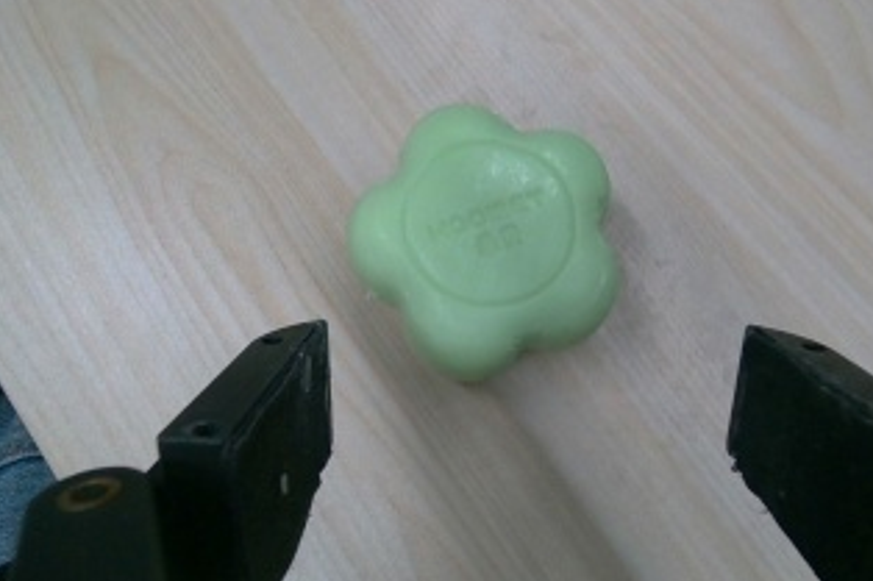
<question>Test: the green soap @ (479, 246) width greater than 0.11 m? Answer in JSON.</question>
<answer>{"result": false}</answer>
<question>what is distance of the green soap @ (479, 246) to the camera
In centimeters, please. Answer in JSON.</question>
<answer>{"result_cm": 13.4}</answer>
